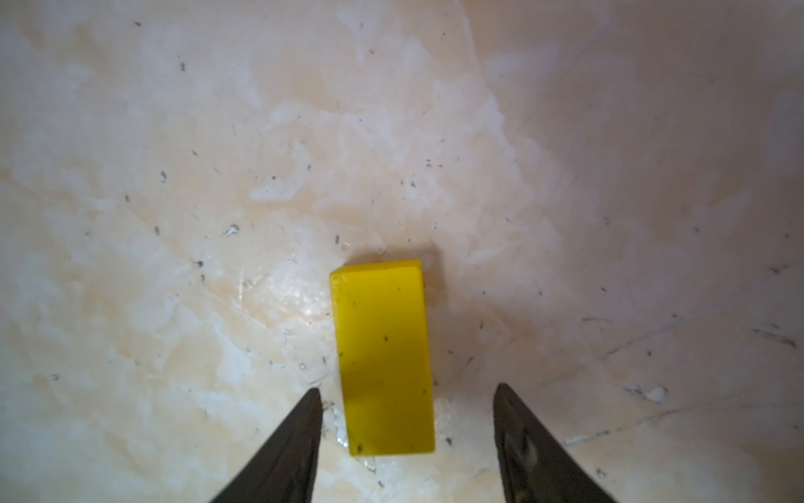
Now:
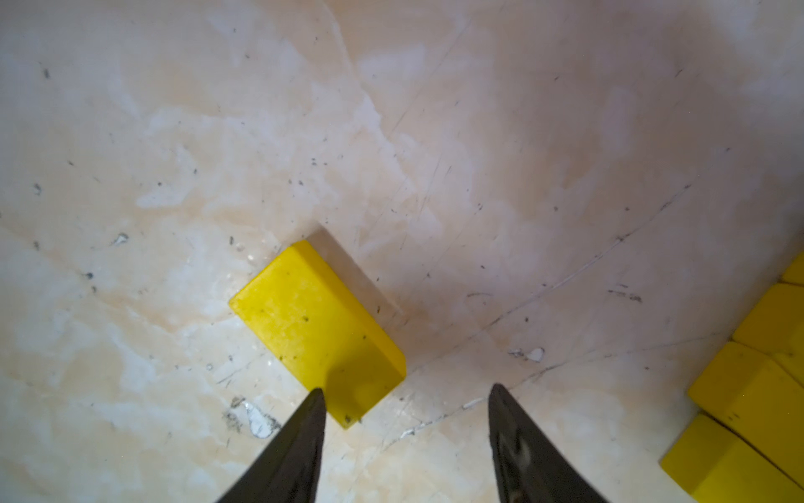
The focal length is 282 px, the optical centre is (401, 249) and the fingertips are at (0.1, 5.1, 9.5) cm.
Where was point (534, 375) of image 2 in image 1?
[653, 418]
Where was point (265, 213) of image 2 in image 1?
[374, 213]
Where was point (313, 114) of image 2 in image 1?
[433, 113]
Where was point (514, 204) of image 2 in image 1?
[647, 222]
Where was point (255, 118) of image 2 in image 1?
[373, 115]
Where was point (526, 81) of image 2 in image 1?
[672, 84]
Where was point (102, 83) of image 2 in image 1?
[230, 76]
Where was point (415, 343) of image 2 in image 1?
[519, 365]
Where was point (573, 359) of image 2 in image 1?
[701, 404]
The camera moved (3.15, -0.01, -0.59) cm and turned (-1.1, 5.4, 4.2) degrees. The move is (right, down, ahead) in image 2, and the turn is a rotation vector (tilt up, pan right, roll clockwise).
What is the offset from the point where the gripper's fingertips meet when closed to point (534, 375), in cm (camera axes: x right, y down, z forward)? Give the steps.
Match in image 1: (653, 418)
Lens distortion: small
With the camera's turn undone = (653, 418) rotated by (1.1, -5.4, -4.2) degrees = (617, 382)
Disparity in x = 617 - 534 = 83 px
Pixels from centre = 617 - 401 = 216 px
Depth = (focal length · move right - pixels from centre · move ahead) / disparity = (282 · 3.15 - 216 · (-0.59)) / 83 = (888.3 - (-127.44)) / 83 = 1015.74 / 83 = 12.2 cm
Right of the camera ≈ 5.8 cm
Down from the camera ≈ 5.1 cm
Offset = (right, down, depth) - fingertips = (5.8, 5.1, 12.2) - (0.1, 5.1, 9.5) = (5.7, 0.0, 2.7) cm
If I closed now, would that point be between the fingertips? no
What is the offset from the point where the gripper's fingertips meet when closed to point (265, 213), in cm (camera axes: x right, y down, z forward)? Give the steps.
Match in image 1: (374, 213)
Lens distortion: small
With the camera's turn undone = (374, 213) rotated by (1.1, -5.4, -4.2) degrees = (344, 210)
Disparity in x = 344 - 265 = 79 px
Pixels from centre = 344 - 401 = -57 px
Depth = (focal length · move right - pixels from centre · move ahead) / disparity = (282 · 3.15 - (-57) · (-0.59)) / 79 = (888.3 - 33.63) / 79 = 854.67 / 79 = 10.8 cm
Right of the camera = (x - centre x) · depth / focal length = (265 - 401) · 10.8 / 282 = -5.2 cm
Down from the camera = (y - centre y) · depth / focal length = (213 - 249) · 10.8 / 282 = -1.4 cm
Offset = (right, down, depth) - fingertips = (-5.2, -1.4, 10.8) - (0.1, 5.1, 9.5) = (-5.3, -6.5, 1.3) cm
If I closed now, would that point be between the fingertips? no
